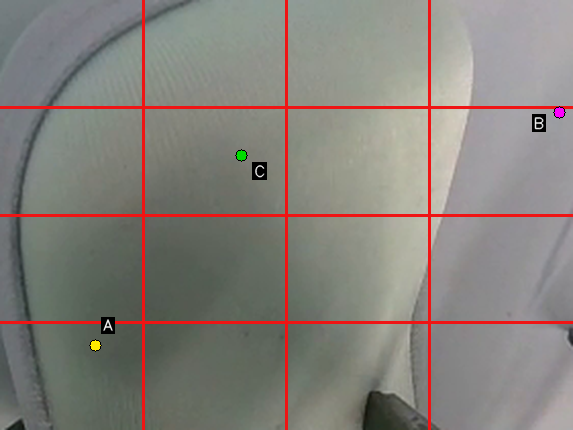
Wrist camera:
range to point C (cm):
11.0
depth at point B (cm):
20.7
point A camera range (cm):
10.4
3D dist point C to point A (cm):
3.3
